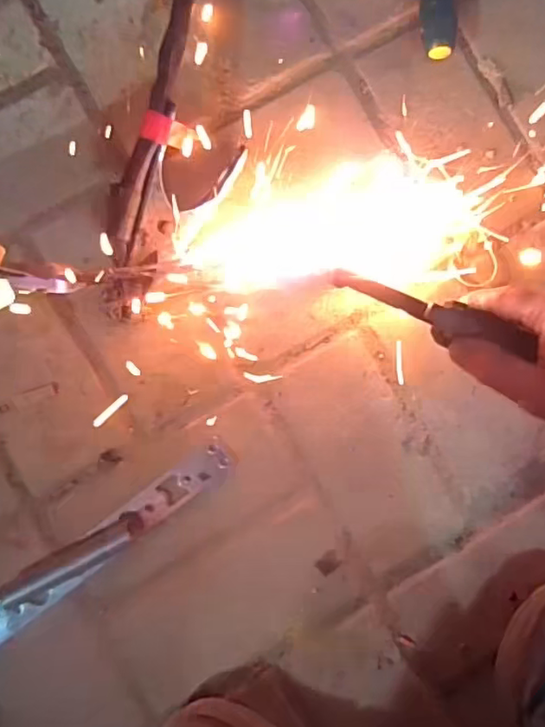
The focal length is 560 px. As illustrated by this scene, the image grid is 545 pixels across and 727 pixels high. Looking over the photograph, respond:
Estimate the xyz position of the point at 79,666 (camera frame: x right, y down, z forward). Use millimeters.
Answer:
(-153, 243, 489)

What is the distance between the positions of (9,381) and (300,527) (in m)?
0.262

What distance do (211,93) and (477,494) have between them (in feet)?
1.309

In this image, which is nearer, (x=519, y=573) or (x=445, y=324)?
(x=445, y=324)

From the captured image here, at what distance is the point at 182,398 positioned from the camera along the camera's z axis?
46.8 cm

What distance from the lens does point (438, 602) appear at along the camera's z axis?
469 mm

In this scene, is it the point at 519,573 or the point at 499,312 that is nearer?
the point at 499,312

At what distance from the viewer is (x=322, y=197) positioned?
45.0cm

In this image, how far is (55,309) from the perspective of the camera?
0.465 m

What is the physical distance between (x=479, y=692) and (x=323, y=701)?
0.127 meters

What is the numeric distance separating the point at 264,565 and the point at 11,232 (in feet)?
1.114

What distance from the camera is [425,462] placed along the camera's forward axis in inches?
18.30

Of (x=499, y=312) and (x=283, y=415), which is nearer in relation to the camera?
(x=499, y=312)

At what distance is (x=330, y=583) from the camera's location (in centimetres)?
46.7

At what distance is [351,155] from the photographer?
44.5 cm

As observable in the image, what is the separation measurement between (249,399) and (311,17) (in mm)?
322

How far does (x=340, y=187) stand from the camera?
0.448 meters

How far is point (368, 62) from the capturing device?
17.73 inches

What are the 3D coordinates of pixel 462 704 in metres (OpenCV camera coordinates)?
(0.157, 0.277, 0.468)

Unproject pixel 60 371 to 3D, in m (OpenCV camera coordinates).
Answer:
(-0.168, 0.004, 0.471)
